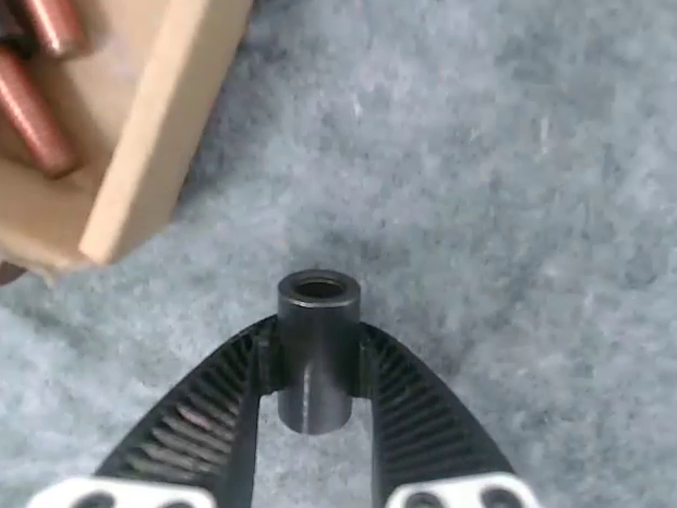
### Depth to the point at column 602, row 280, please. Use a full sentence.
The range from the camera to the point at column 602, row 280 is 13.0 centimetres.

### Is distance camera to the point at column 478, row 299 smaller than 20 centimetres?
yes

### The point at column 483, row 149 vs the point at column 143, row 188: is the first one farther from the camera?
yes

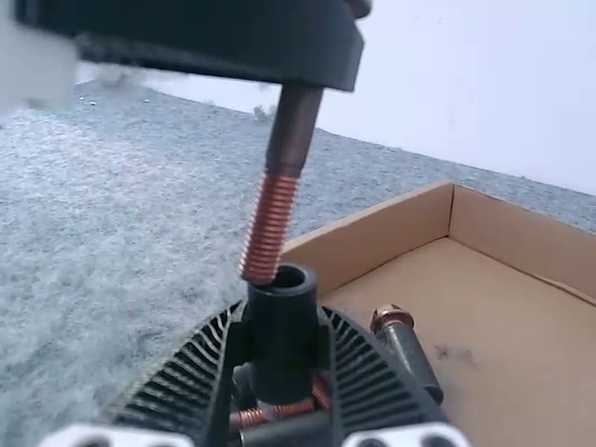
### Depth to the point at column 33, row 247, please. Use a full sentence.
The range from the camera to the point at column 33, row 247 is 27.3 centimetres.

### Is distance camera to the point at column 323, row 209 smaller than 18 centimetres?
no

### The point at column 170, row 168 vs the point at column 62, row 365: is the first one farther from the camera?
yes

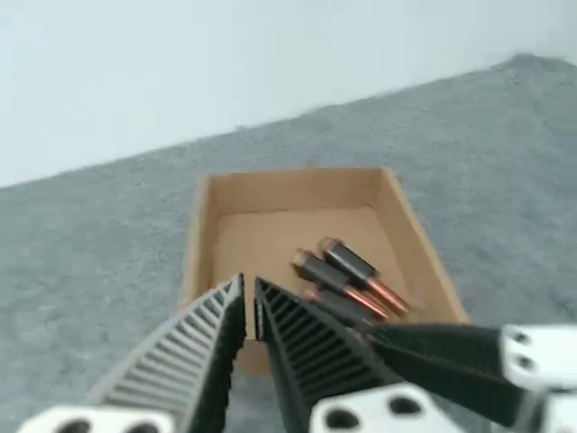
### Depth to the point at column 504, row 410, please. Use a full sentence.
The range from the camera to the point at column 504, row 410 is 11.9 centimetres.

### Is distance camera to the point at column 16, row 178 smaller than 84 centimetres?
yes

### The point at column 28, row 332 vs the point at column 73, row 46: is the first one farther from the camera?
no

